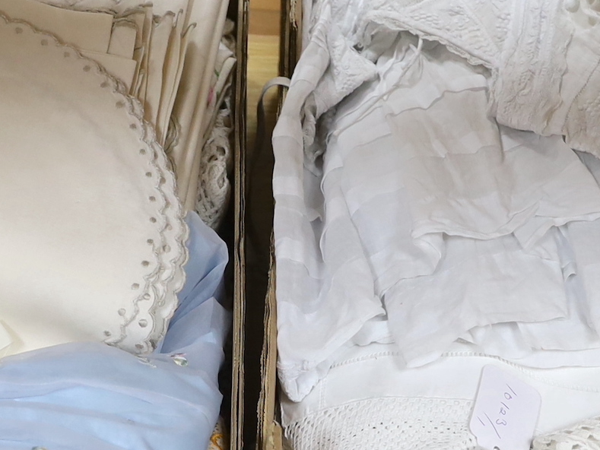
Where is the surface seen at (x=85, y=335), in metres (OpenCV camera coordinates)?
(-0.16, 0.08, 0.86)

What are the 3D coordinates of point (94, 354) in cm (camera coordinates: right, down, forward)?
(-14, 9, 82)

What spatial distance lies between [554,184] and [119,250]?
0.35m

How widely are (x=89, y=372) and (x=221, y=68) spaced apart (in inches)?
16.0

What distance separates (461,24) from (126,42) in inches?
11.3

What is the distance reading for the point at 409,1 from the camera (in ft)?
3.43

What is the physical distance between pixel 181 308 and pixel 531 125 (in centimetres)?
32

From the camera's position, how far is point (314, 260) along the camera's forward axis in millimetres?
968

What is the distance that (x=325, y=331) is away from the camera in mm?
905

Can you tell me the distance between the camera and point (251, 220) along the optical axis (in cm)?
123

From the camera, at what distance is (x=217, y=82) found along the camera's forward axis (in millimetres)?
1106

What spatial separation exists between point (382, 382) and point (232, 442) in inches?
5.5

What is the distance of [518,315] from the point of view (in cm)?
89

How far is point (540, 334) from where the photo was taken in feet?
2.99

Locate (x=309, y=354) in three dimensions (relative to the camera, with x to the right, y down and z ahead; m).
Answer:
(0.01, 0.10, 0.90)

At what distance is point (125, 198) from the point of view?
89cm

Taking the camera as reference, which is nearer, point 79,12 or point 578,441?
point 578,441

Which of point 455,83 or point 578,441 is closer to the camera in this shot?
point 578,441

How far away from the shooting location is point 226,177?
1.06 metres

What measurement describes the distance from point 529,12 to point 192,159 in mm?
316
